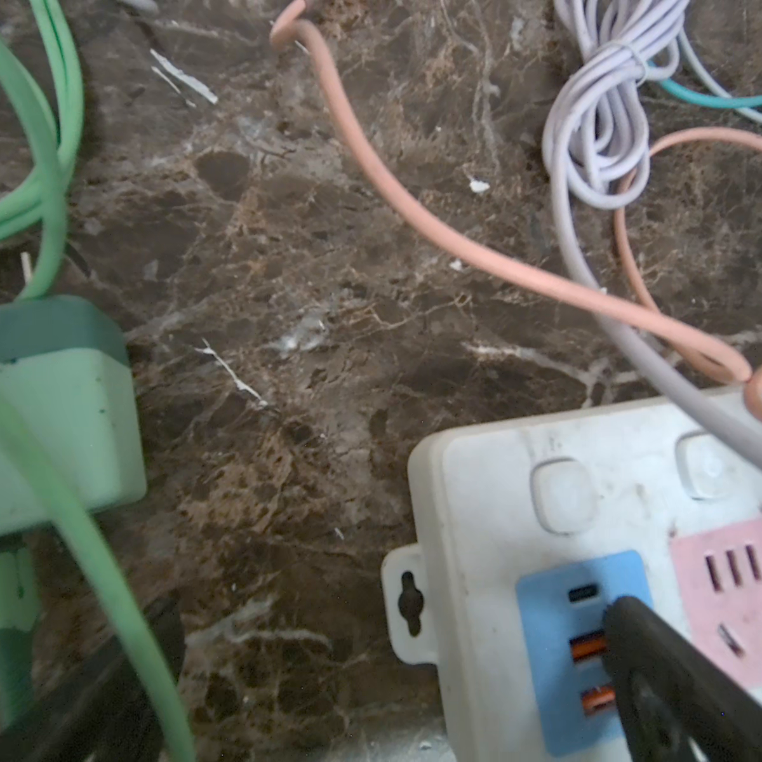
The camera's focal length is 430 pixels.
Question: Toward which side edge of the image should the long power strip be moved to line up with the gripper?
Answer: left

Question: Relative to the long power strip seen at x=481, y=475, how far left/right, up/down and forward/back is the pink socket seen at x=741, y=594, using the camera's directions?
Answer: right 0.066 m / down 0.029 m / forward 0.007 m

